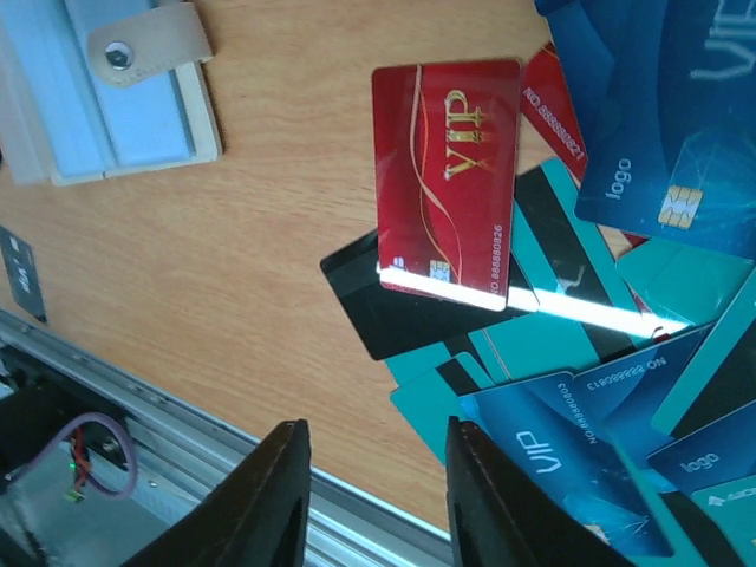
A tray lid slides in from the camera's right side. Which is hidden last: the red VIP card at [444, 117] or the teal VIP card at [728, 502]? the red VIP card
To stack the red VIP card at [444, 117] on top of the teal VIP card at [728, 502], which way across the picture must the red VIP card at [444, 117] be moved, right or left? right
